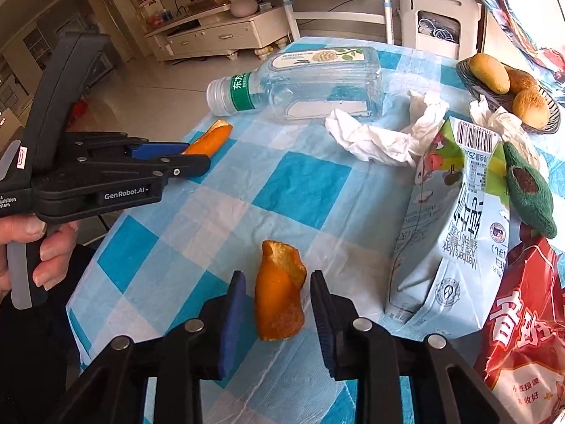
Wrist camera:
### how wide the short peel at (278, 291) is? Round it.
Around 1 in

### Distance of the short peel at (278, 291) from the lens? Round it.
Around 5 in

